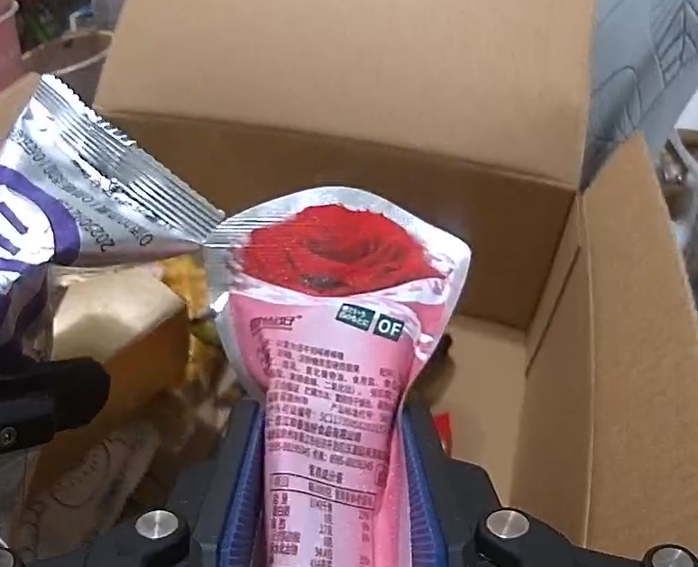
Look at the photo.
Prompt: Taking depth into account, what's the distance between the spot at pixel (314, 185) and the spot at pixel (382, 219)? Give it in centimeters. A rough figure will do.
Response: 10 centimeters

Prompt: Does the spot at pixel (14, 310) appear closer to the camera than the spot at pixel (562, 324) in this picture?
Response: yes

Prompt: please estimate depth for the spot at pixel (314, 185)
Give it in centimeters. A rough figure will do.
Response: 24 centimeters

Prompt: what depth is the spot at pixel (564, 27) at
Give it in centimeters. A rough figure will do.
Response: 20 centimeters

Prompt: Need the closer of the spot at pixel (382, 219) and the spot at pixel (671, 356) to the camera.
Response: the spot at pixel (671, 356)

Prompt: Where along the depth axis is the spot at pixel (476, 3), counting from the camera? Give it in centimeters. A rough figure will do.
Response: 21 centimeters

